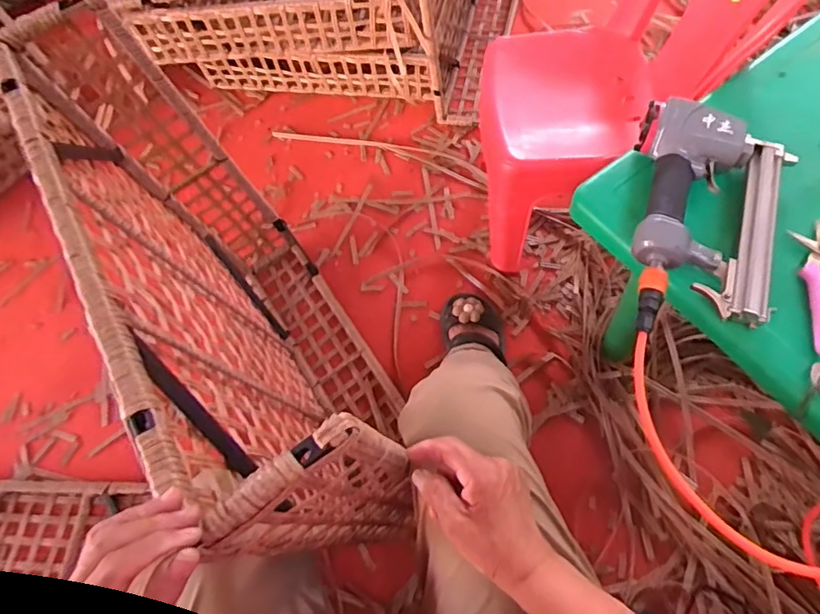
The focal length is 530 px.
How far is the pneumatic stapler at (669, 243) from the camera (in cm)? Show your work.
Edges: (723, 112), (724, 320)
True span ≈ 21.8 cm
Span in pixels = √((724 − 723)² + (320 − 112)²) = 208 px
Distance = focal length × true span / span in pixels = 530 × 21.8 / 208 = 55.5 cm
